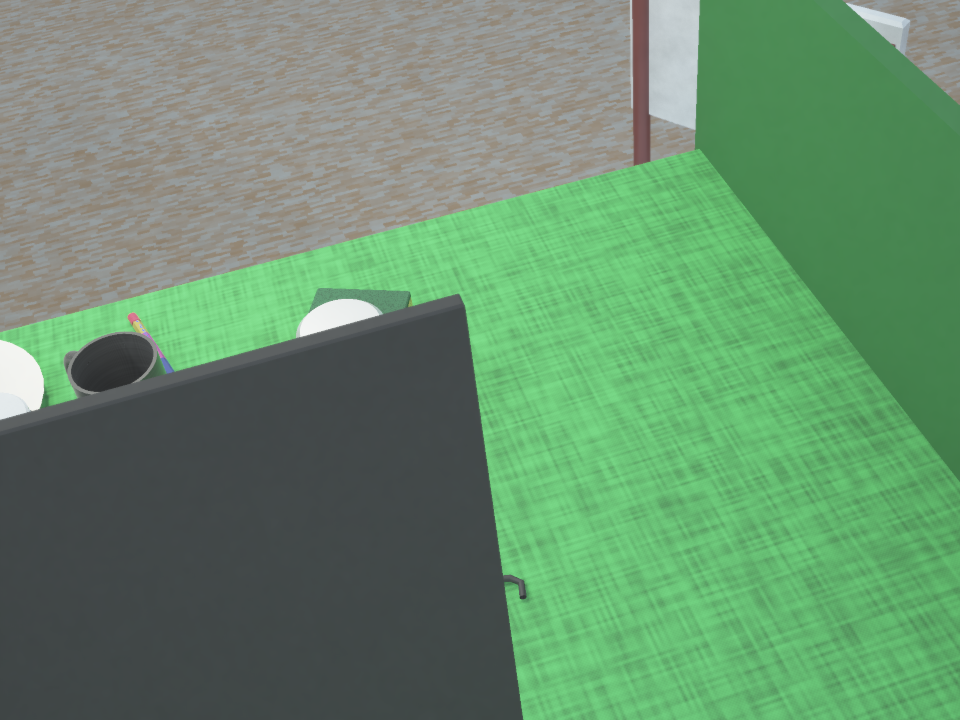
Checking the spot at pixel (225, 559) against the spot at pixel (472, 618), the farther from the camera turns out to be the spot at pixel (472, 618).
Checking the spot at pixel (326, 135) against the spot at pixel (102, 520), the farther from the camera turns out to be the spot at pixel (326, 135).
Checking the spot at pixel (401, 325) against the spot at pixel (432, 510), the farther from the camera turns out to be the spot at pixel (432, 510).
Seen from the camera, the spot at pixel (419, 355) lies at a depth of 46 centimetres.
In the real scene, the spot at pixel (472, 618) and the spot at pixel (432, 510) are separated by 9 centimetres, point to point.
